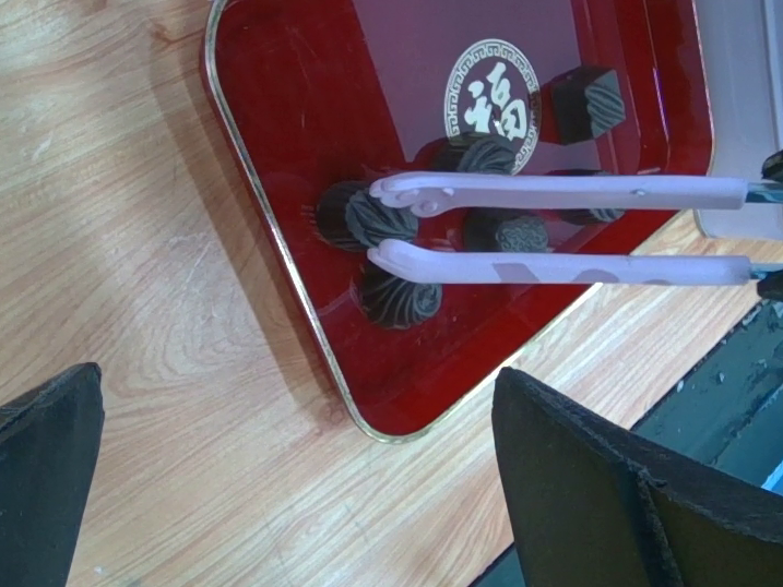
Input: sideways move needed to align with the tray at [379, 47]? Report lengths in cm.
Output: Right: 2.7 centimetres.
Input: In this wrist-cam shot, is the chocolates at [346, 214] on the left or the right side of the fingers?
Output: Right.
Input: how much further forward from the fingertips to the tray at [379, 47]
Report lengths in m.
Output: 0.144 metres.
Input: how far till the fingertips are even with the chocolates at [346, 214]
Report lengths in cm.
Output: 8.8 centimetres.
